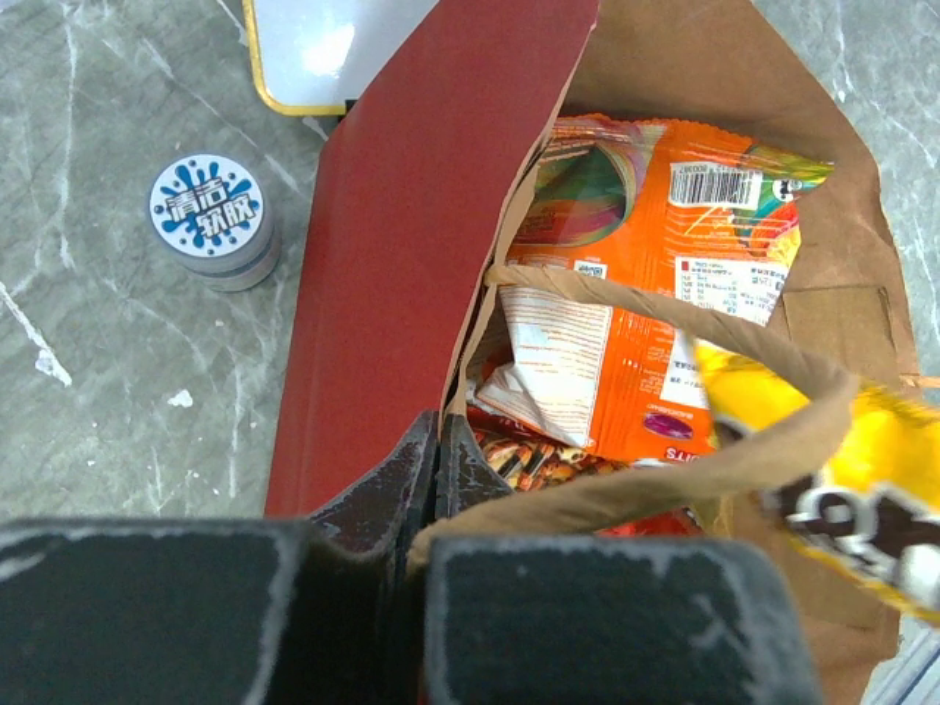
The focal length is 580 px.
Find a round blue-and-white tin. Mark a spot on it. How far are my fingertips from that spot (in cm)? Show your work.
Where the fingertips would meet: pixel (473, 429), depth ≈ 14.9 cm
Round blue-and-white tin: pixel (213, 221), depth ≈ 31.2 cm
Ahead = object depth − fingertip depth = 31.2 − 14.9 = 16.3 cm
Right of the fingertips ≈ -14.0 cm
Down from the fingertips ≈ -9.3 cm
Total distance = √(ahead² + right² + down²) = √(16.3² + (-14.0)² + (-9.3)²) = 23.4 cm
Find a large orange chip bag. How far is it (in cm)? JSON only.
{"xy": [661, 281], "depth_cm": 21.8}
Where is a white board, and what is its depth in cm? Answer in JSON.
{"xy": [331, 44], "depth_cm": 35.9}
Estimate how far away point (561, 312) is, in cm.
21.1
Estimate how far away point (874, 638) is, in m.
0.208
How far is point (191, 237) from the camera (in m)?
0.309
